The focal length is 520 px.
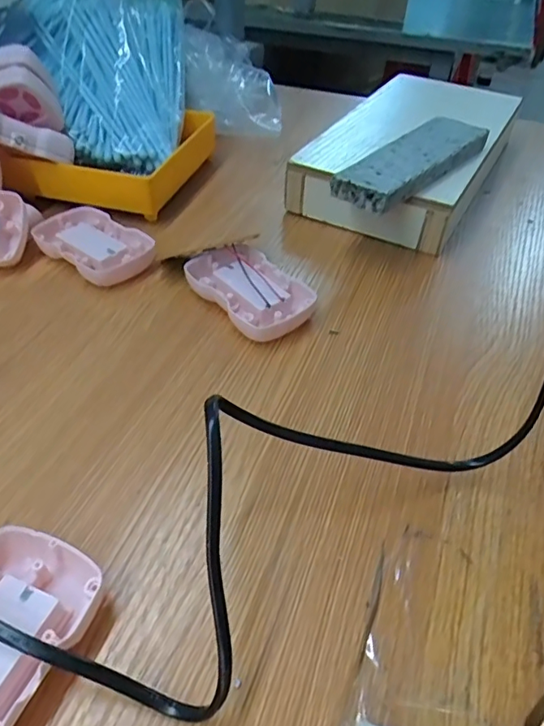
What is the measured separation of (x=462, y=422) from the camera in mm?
279

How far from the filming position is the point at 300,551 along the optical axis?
22.4cm

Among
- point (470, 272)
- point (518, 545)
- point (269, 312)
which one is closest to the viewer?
point (518, 545)

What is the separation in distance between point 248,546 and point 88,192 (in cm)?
31.9

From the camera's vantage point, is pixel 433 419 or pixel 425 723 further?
pixel 433 419

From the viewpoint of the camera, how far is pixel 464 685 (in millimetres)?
187

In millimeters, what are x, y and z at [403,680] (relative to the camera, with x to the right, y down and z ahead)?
(48, 116, 187)

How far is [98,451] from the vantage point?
0.257 metres

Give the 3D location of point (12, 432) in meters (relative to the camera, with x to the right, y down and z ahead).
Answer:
(-0.134, 0.036, 0.266)

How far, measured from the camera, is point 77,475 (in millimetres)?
247

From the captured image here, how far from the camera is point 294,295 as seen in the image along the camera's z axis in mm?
340

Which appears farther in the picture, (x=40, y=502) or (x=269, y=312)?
(x=269, y=312)

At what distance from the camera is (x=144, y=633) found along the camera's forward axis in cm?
19.8

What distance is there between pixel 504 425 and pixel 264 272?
0.176 meters

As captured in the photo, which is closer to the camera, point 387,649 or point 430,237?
point 387,649

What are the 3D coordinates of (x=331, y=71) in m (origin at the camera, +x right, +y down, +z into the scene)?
(0.110, -0.536, 0.948)

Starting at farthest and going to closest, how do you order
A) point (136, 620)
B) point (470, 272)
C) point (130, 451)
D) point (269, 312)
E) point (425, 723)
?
point (470, 272) > point (269, 312) > point (130, 451) > point (136, 620) > point (425, 723)

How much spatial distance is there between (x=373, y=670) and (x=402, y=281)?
0.831ft

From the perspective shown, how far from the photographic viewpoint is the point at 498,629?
0.202 m

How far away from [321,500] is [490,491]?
0.266 ft

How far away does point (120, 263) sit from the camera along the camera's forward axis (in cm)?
36.0

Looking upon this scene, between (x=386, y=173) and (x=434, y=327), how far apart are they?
11.7cm

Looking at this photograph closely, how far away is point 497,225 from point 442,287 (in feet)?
0.347
